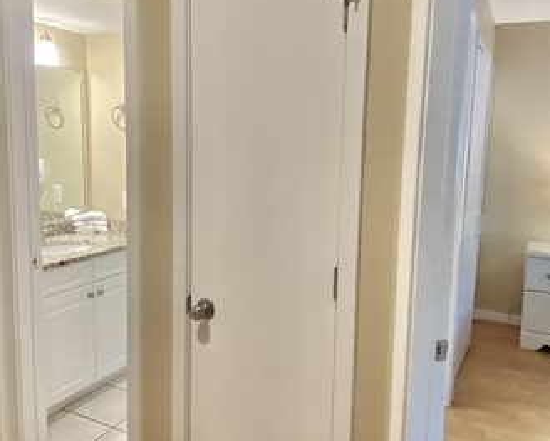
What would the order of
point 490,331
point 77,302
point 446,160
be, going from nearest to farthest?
point 446,160, point 77,302, point 490,331

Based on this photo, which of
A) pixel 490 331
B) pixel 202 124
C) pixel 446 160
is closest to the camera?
pixel 446 160

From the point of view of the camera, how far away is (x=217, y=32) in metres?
1.42

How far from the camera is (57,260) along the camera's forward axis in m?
2.30

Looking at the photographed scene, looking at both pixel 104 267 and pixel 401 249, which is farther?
pixel 104 267

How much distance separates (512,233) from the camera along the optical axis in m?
4.07

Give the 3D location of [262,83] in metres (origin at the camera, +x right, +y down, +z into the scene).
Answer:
(-0.04, -0.41, 1.40)

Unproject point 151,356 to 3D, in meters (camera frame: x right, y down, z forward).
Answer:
(-0.44, 0.47, 1.74)

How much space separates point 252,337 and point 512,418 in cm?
196

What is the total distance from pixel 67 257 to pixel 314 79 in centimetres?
164

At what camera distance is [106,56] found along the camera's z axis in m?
3.32

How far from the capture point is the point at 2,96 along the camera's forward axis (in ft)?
5.85

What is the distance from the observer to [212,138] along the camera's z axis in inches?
58.8

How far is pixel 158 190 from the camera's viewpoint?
5.27ft

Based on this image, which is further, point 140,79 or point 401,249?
point 140,79

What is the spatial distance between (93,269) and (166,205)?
3.91 feet

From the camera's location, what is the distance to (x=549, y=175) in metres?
3.89

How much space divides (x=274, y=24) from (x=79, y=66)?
8.14 ft

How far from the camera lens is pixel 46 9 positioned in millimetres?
2629

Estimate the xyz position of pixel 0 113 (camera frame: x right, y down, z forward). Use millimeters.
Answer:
(-1073, -421, 1792)

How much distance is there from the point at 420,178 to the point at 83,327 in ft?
6.69

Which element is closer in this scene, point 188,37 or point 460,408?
point 188,37

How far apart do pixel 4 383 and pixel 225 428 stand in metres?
1.03
